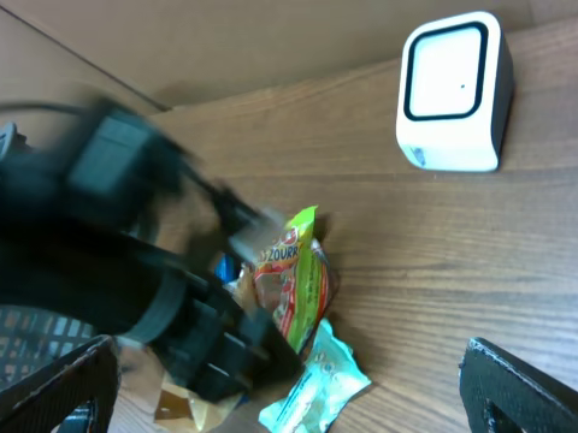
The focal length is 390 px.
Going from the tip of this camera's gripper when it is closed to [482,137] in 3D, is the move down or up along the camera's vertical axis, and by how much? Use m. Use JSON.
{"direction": "up", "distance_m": 0.101}

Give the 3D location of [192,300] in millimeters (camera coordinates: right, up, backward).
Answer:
(-64, -55, -257)

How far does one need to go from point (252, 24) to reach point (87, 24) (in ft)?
1.200

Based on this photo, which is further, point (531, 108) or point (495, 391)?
point (531, 108)

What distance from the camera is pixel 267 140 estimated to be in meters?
0.616

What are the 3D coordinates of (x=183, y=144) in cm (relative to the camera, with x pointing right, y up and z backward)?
(-21.4, 14.6, -79.2)

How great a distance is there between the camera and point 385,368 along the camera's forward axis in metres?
0.373

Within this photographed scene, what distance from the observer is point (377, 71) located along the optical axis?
1.680ft

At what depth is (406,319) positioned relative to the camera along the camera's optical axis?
0.376 meters

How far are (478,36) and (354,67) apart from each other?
0.761 ft

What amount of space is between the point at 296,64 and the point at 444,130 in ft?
1.036

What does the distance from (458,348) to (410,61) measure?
0.877ft

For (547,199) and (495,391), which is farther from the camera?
(547,199)

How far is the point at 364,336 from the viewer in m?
0.399

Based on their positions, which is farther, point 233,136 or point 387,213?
point 233,136

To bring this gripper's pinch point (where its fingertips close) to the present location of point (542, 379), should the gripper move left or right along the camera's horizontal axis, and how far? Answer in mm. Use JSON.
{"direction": "right", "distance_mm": 46}

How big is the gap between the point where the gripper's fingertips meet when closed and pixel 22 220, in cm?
16.2

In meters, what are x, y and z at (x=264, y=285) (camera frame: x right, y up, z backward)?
(-0.027, -0.077, -0.438)

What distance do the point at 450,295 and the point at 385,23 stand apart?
1.037 feet

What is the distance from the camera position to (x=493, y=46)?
0.322 metres

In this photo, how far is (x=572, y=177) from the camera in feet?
1.067

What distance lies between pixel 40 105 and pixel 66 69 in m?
0.110

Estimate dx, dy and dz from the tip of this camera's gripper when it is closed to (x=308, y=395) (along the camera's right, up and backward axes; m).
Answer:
(0.020, -0.141, -0.288)

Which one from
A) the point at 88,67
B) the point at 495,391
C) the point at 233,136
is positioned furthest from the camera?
the point at 88,67

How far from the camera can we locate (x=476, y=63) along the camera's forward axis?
0.331 meters

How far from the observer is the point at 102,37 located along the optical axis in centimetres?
73.5

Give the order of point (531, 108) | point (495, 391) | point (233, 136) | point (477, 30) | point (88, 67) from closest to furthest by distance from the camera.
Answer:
1. point (495, 391)
2. point (477, 30)
3. point (531, 108)
4. point (233, 136)
5. point (88, 67)
